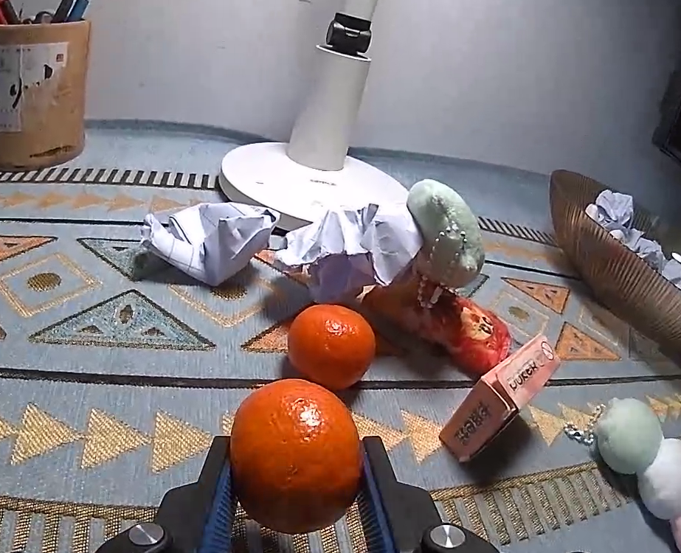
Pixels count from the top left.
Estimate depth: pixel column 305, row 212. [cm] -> Around 30.3 centimetres.
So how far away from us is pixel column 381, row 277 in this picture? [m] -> Close to 0.205 metres.
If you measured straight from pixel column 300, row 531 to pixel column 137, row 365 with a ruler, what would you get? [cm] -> It comes to 11.4 centimetres.
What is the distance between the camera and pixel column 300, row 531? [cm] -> That's 10.1 centimetres.
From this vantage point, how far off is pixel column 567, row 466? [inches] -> 7.9 inches.
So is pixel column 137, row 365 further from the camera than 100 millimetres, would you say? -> yes
